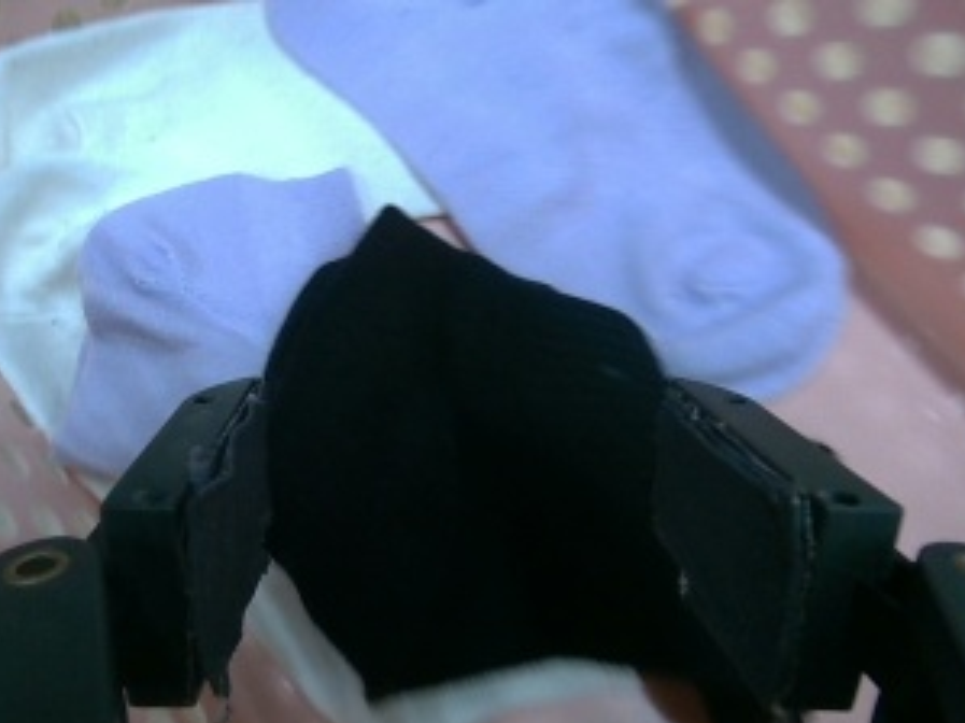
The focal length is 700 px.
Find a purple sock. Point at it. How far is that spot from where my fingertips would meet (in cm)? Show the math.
Where the fingertips would meet: pixel (454, 427), depth ~ 11.2 cm
Purple sock: pixel (201, 256), depth ~ 17.3 cm
Forward = object depth - fingertip depth = 17.3 - 11.2 = 6.1 cm
Right of the fingertips ~ -5.7 cm
Down from the fingertips ~ -3.9 cm
Total distance = sqrt(forward**2 + right**2 + down**2) = sqrt(6.1**2 + (-5.7)**2 + (-3.9)**2) = 9.2 cm
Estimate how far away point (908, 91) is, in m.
0.146
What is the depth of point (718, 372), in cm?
17.0
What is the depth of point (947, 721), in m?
0.053
